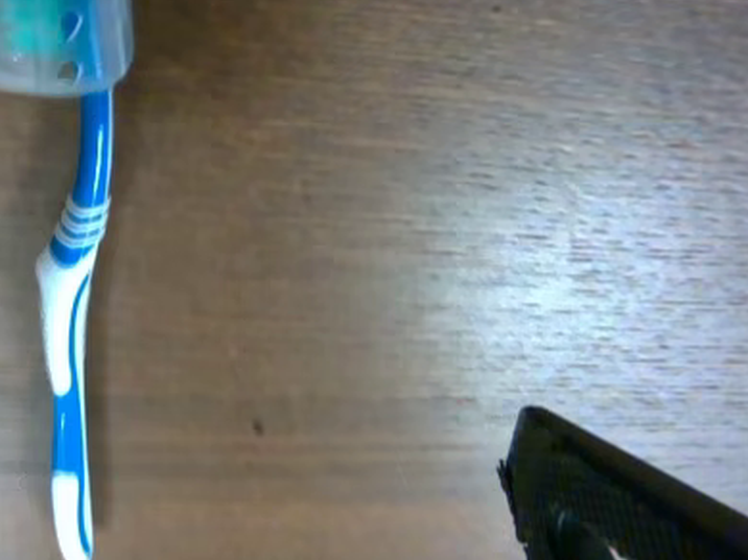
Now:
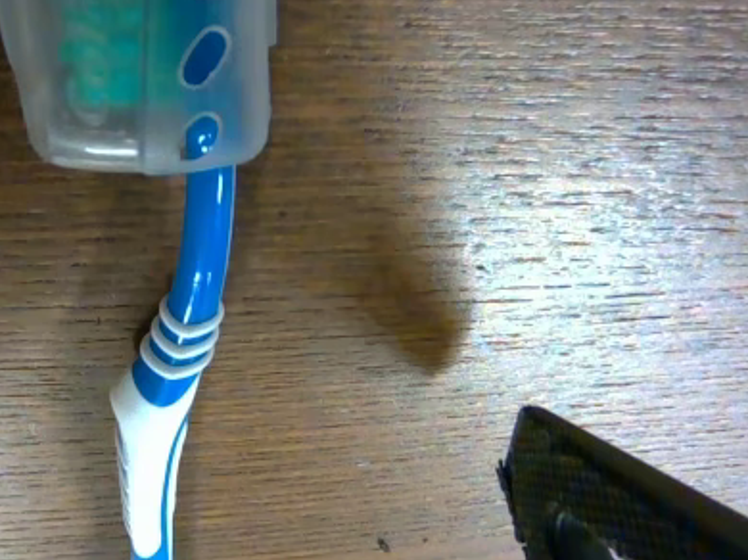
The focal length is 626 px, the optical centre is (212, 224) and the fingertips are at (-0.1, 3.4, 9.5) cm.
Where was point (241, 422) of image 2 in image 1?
[140, 304]
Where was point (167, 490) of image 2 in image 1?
[74, 334]
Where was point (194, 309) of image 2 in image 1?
[89, 195]
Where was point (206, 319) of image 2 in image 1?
[98, 203]
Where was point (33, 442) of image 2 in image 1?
out of view
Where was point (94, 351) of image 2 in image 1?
[30, 235]
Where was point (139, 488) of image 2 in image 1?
[53, 333]
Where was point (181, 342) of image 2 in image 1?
[80, 221]
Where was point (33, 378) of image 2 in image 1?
out of view
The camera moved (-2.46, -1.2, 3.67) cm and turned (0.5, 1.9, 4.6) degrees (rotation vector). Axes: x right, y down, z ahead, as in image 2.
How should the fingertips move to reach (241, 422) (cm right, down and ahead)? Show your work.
Same point in image 1: (140, 304)
Lens distortion: small
Corrected for the turn = (140, 304) rotated by (-0.5, -1.9, -4.6) degrees = (126, 316)
Shift in x = 126 - 241 = -115 px
Pixels from centre = 126 - 212 = -86 px
Depth = (focal length * move right - pixels from centre * move ahead) / shift = (626 * (-2.46) - (-86) * 3.67) / (-115) = (-1539.96 - (-315.62)) / (-115) = -1224.34 / (-115) = 10.6 cm
Right of the camera = (x - centre x) * depth / focal length = (241 - 212) * 10.6 / 626 = 0.5 cm
Down from the camera = (y - centre y) * depth / focal length = (422 - 224) * 10.6 / 626 = 3.4 cm
Offset = (right, down, depth) - fingertips = (0.5, 3.4, 10.6) - (-0.1, 3.4, 9.5) = (0.6, 0.0, 1.1) cm
Between the fingers? maybe
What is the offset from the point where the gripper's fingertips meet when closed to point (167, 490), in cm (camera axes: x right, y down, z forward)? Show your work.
Same point in image 1: (74, 334)
Lens distortion: small
Corrected for the turn = (74, 334) rotated by (-0.5, -1.9, -4.6) degrees = (61, 352)
Shift in y = 352 - 490 = -138 px
Pixels from centre = 352 - 224 = 128 px
Depth = (focal length * move down - pixels from centre * move ahead) / shift = (626 * (-1.2) - 128 * 3.67) / (-138) = (-751.2 - 469.76) / (-138) = -1220.96 / (-138) = 8.8 cm
Right of the camera = (x - centre x) * depth / focal length = (167 - 212) * 8.8 / 626 = -0.6 cm
Down from the camera = (y - centre y) * depth / focal length = (490 - 224) * 8.8 / 626 = 3.7 cm
Offset = (right, down, depth) - fingertips = (-0.6, 3.7, 8.8) - (-0.1, 3.4, 9.5) = (-0.5, 0.3, -0.7) cm
Between the fingers? yes
